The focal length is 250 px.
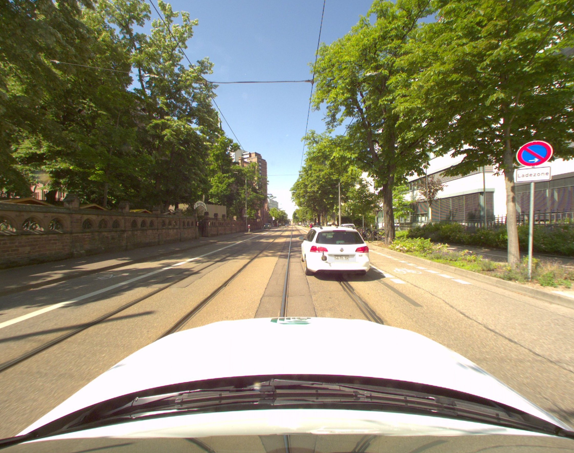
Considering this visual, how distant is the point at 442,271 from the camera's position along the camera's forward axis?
805 centimetres

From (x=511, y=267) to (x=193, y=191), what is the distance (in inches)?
1134

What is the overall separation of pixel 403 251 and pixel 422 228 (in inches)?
405

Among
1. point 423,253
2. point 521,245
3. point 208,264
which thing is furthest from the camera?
point 521,245

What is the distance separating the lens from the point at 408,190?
35486 mm

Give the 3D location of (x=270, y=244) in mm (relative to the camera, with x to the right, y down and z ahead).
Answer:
(-1285, 1349, 18700)

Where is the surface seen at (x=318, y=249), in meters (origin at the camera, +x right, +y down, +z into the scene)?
(0.83, 0.60, 6.53)

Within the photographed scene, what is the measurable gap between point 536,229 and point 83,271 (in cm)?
1945

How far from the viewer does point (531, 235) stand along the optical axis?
11.6 metres

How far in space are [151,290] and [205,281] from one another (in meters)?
1.28

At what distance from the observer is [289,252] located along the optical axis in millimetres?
13286

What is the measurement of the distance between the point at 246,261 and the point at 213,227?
2141 centimetres

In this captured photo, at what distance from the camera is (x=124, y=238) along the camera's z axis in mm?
14444

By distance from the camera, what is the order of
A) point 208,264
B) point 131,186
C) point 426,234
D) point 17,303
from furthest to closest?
point 131,186
point 426,234
point 208,264
point 17,303

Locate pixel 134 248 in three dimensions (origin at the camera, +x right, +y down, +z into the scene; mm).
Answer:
(-9380, 1307, 15277)

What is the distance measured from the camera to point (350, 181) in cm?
3285

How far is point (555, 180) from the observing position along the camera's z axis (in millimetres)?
17077

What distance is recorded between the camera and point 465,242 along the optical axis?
15071 millimetres

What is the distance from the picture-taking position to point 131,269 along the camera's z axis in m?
9.67

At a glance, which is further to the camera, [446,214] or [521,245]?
[446,214]

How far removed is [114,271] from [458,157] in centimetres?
1364

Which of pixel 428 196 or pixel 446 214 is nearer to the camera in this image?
pixel 428 196

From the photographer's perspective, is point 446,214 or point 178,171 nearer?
point 178,171
